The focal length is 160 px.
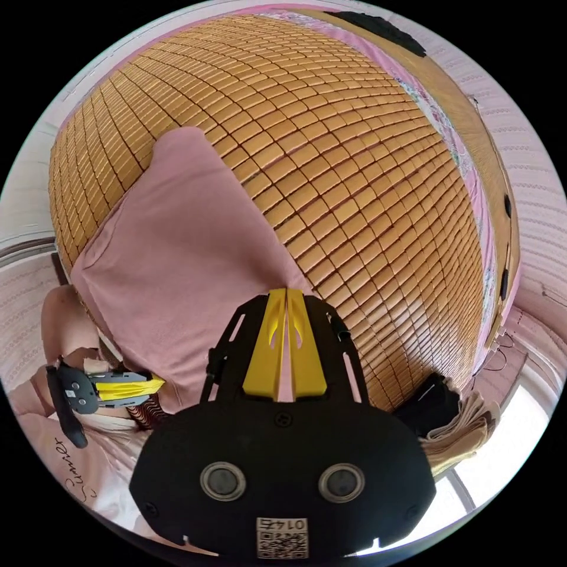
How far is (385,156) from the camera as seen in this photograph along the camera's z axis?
157 mm

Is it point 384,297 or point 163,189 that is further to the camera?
point 384,297

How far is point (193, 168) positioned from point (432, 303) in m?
0.396

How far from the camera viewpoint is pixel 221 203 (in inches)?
5.85

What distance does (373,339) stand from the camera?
0.217 meters

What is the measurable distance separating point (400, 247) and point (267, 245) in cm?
17.9

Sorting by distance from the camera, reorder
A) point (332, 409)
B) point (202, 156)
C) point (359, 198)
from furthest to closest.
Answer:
point (359, 198), point (202, 156), point (332, 409)

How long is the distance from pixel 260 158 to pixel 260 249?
10.4cm

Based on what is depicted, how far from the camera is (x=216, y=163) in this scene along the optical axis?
135 millimetres

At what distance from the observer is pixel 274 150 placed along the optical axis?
14.6 cm

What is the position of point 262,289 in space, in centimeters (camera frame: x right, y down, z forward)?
(-2.3, -0.1, 17.6)

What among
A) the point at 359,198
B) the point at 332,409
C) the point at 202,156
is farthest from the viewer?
the point at 359,198

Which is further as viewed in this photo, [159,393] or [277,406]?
[159,393]

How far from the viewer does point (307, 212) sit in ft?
0.550

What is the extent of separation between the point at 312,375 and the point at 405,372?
0.316 meters

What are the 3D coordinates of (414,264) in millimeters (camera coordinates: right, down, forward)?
(193, -37, 197)

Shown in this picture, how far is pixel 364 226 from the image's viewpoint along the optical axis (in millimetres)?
178

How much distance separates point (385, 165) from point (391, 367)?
0.320 metres

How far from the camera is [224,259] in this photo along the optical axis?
163mm

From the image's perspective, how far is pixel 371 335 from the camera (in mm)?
215

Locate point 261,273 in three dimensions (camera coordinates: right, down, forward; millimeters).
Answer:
(-23, -17, 172)

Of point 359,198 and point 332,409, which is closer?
point 332,409
